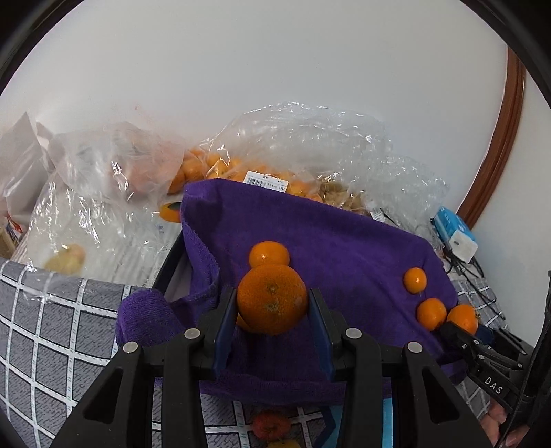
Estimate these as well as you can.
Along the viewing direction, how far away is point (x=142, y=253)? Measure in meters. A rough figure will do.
0.17 meters

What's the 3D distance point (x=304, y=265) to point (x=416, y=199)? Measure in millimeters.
305 millimeters

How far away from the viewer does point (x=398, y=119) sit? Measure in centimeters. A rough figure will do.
32 centimeters

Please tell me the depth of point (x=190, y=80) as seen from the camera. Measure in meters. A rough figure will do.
0.25 meters

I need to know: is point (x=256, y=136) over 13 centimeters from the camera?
yes

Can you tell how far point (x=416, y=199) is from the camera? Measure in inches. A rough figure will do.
14 inches

